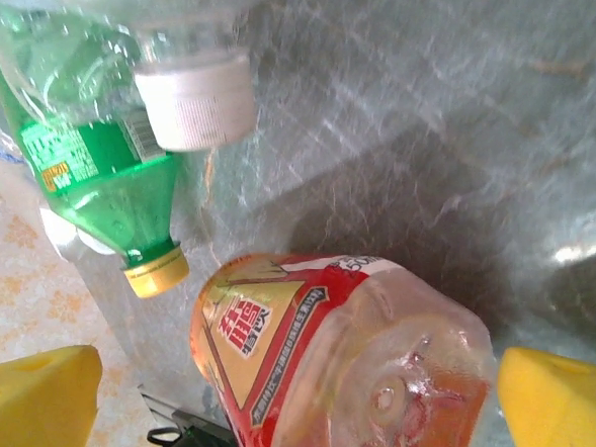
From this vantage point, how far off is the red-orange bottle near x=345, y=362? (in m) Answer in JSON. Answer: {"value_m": 0.08}
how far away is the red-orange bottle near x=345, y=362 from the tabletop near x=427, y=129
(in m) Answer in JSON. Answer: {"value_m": 0.06}
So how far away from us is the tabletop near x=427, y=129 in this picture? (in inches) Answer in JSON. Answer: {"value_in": 4}
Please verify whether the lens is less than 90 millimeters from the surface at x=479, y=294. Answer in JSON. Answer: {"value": false}
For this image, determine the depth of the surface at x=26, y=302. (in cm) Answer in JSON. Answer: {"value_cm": 63}
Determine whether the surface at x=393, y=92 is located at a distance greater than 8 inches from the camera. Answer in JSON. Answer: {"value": false}
